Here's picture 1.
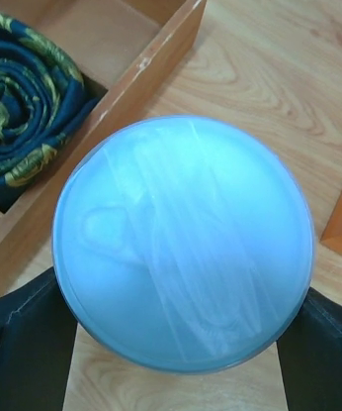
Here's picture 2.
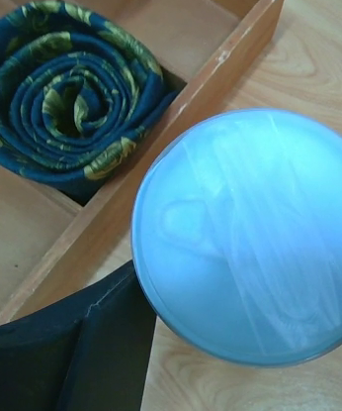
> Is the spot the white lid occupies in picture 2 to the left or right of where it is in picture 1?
Right.
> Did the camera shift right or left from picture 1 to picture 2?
Left.
